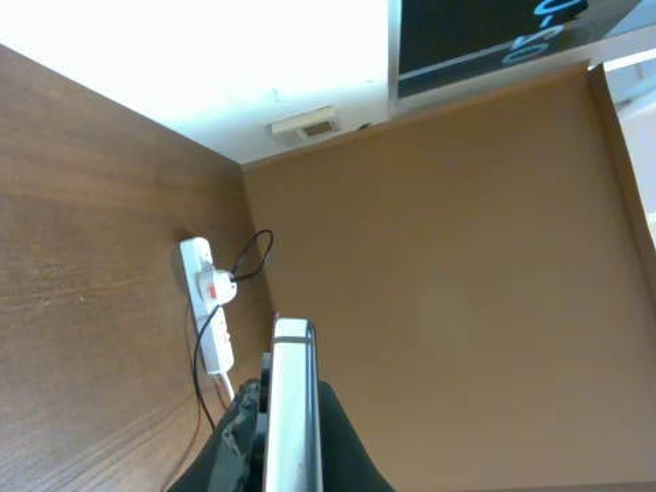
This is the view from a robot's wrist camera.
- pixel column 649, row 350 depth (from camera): 90.2 cm
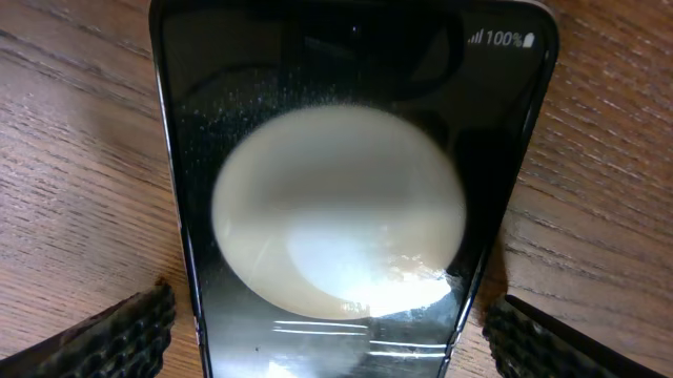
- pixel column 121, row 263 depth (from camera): 9.0 cm
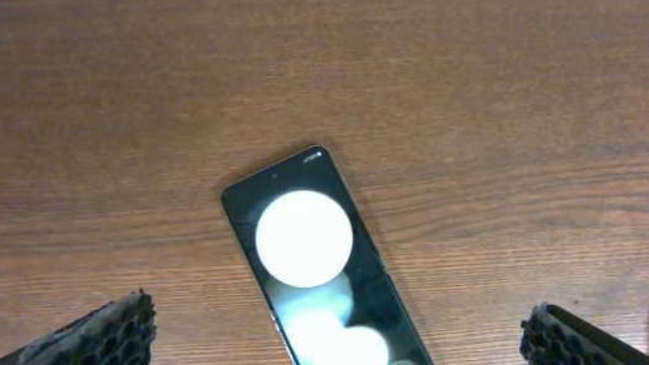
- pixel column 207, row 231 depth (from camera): 24.8 cm
